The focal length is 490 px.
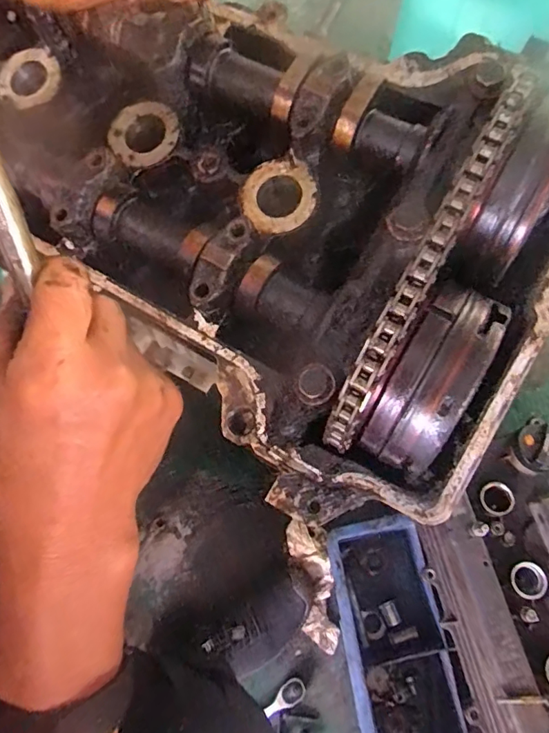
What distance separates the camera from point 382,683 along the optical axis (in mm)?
589

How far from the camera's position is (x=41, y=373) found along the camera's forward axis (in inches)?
7.18

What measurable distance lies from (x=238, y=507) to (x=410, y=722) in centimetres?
33.9

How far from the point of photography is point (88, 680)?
0.700 feet

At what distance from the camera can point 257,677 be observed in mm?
621

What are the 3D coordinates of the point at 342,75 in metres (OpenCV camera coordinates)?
(0.033, -0.141, 0.241)

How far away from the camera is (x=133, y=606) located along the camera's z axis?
677mm

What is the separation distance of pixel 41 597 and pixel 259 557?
1.681 feet

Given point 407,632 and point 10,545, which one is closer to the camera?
point 10,545

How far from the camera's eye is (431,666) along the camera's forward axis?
0.56m

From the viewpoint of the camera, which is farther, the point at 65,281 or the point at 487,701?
the point at 487,701

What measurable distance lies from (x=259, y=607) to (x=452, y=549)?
271 mm

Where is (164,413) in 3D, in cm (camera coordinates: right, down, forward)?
(-4.9, 2.2, 22.3)

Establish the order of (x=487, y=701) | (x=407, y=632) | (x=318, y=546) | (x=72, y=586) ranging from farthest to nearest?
(x=318, y=546) > (x=407, y=632) > (x=487, y=701) > (x=72, y=586)

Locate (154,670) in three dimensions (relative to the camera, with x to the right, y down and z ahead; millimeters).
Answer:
(-148, 380, 613)

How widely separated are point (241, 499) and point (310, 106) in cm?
58.3

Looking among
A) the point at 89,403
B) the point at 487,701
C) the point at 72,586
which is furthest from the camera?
the point at 487,701

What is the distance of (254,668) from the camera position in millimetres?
623

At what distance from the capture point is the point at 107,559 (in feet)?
0.72

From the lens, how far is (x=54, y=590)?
0.678 feet

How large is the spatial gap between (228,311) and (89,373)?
0.08 meters

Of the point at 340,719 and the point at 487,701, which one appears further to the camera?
the point at 340,719

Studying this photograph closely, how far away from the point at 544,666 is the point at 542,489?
0.17 meters
